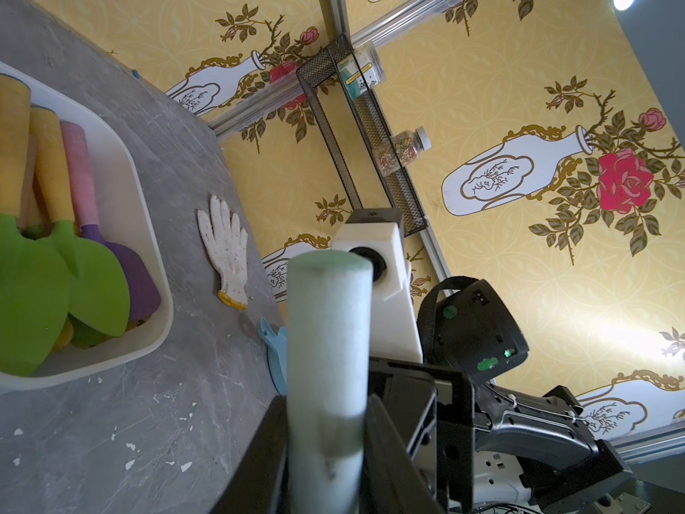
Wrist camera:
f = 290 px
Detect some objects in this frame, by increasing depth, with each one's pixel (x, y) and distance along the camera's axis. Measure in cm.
green toy shovel: [99, 297]; 24.8 cm
purple toy shovel: [145, 299]; 28.5 cm
blue plastic object: [276, 343]; 56.8 cm
white glove: [225, 242]; 57.5 cm
clear plastic jar: [406, 146]; 60.2 cm
clear plastic jar: [366, 70]; 62.5 cm

